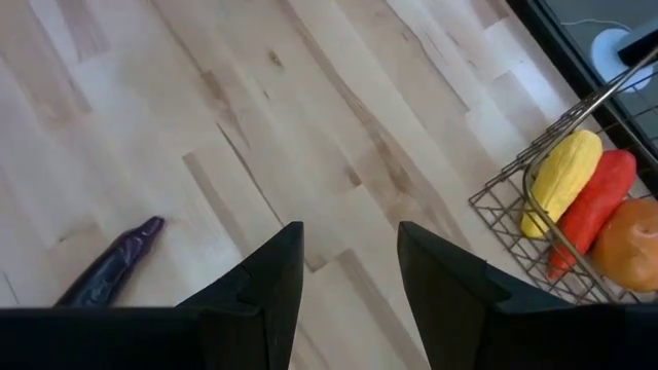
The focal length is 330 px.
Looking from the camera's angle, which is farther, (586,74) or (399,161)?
(586,74)

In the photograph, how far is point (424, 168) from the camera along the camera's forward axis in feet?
1.11

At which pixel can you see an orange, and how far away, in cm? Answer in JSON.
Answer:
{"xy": [628, 244], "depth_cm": 29.8}

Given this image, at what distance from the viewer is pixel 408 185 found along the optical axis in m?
0.33

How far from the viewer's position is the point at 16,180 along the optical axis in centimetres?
28.5

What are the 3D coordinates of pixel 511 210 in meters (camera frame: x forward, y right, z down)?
(0.337, 0.185, 0.027)

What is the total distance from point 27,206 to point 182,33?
0.682 feet

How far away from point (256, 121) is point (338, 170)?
9.2cm

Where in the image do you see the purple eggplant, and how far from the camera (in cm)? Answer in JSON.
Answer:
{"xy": [111, 263], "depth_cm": 25.9}

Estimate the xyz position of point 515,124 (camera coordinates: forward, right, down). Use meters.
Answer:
(0.361, 0.203, -0.064)

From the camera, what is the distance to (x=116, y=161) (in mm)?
300

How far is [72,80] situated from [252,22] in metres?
0.18

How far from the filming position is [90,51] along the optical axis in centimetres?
31.6

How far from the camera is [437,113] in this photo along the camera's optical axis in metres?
0.35

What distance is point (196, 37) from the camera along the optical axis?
33.3 cm

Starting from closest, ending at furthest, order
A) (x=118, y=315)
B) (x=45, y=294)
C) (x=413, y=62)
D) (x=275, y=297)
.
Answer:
1. (x=118, y=315)
2. (x=275, y=297)
3. (x=45, y=294)
4. (x=413, y=62)

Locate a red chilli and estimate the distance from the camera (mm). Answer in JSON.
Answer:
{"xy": [594, 200], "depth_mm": 325}

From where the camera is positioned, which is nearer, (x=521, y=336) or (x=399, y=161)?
(x=521, y=336)

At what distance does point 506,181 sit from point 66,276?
1.367 ft

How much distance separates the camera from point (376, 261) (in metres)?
0.31
